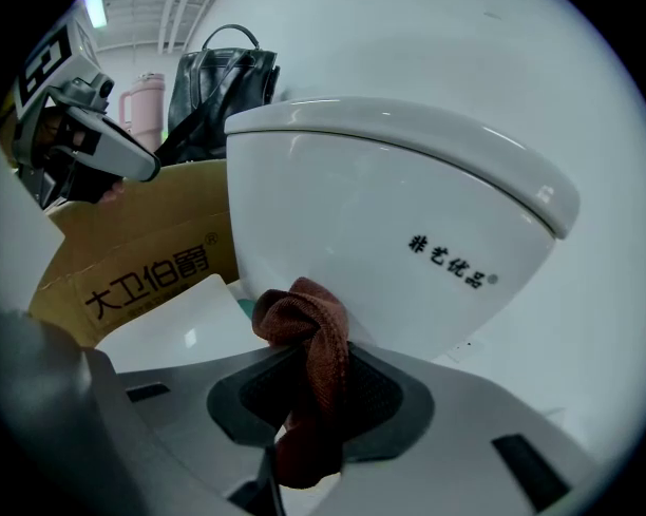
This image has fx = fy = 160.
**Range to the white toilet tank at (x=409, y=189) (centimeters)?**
6.7

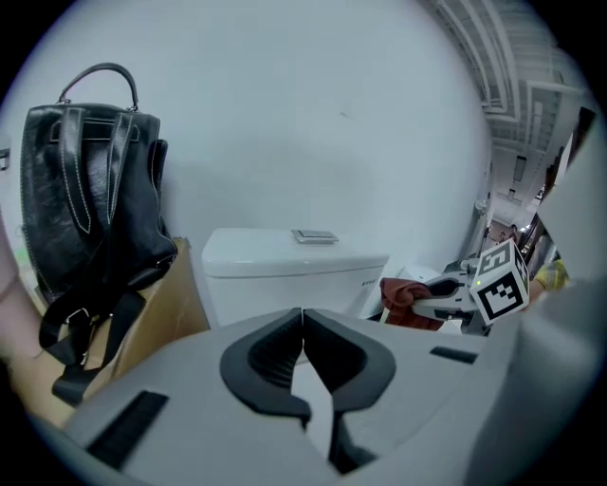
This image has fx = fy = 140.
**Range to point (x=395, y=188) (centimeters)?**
48.4

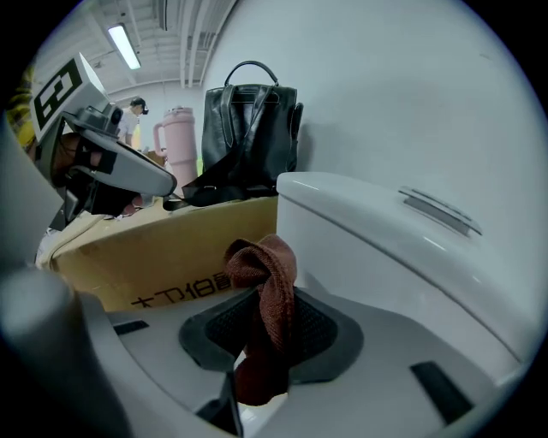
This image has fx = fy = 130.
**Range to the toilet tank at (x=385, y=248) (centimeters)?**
7.3

